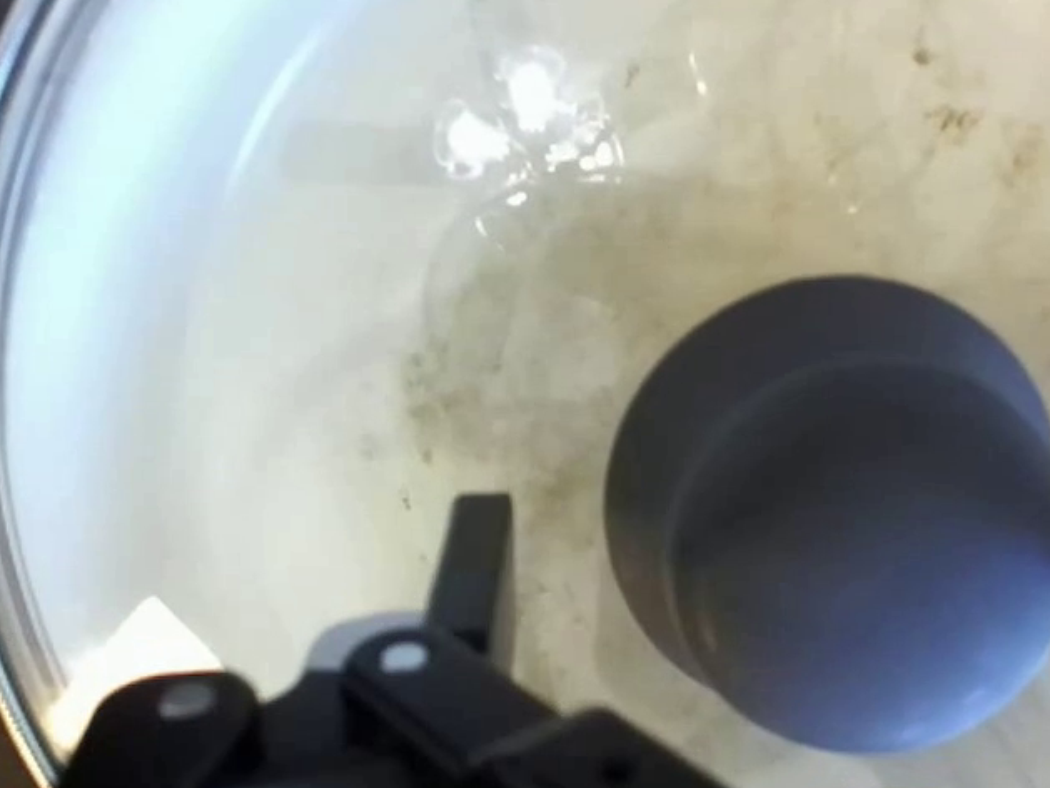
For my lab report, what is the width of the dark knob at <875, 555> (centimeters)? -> Close to 6.3 centimeters.
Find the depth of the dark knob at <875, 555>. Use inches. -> About 6.0 inches.
